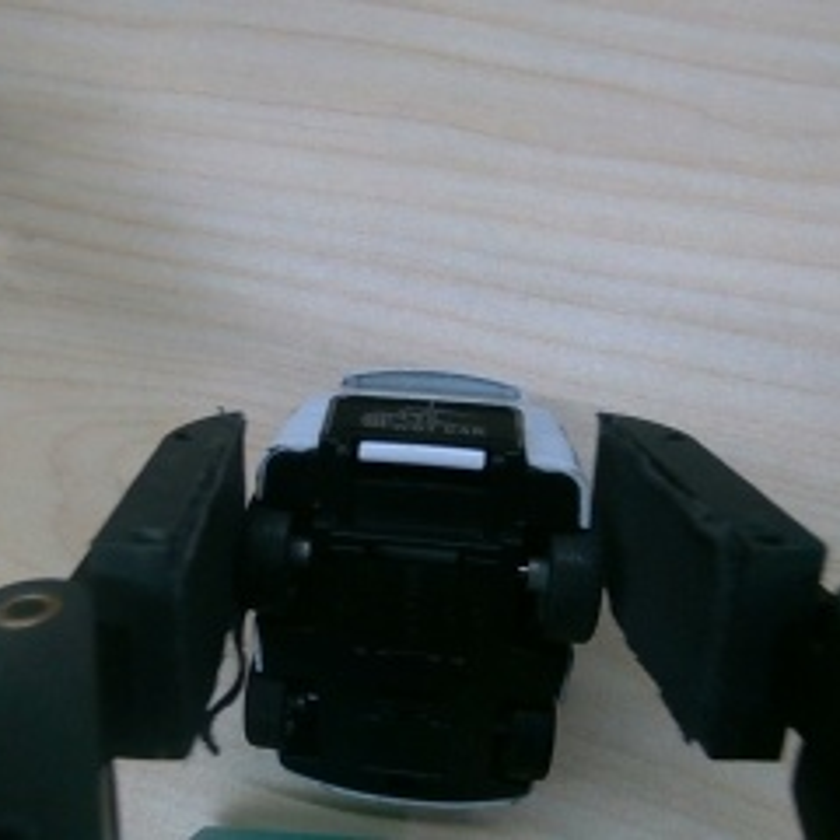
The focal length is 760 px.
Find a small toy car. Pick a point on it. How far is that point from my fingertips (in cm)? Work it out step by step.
Where the fingertips would meet: at (416, 464), depth ≈ 11.2 cm
Small toy car: at (411, 579), depth ≈ 8.5 cm
Ahead = object depth − fingertip depth = 8.5 − 11.2 = -2.7 cm
Right of the fingertips ≈ -0.3 cm
Down from the fingertips ≈ 1.1 cm
Total distance = √(ahead² + right² + down²) = √((-2.7)² + (-0.3)² + 1.1²) = 2.9 cm
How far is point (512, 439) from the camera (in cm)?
8.7
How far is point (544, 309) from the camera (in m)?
0.145
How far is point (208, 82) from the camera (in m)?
0.167
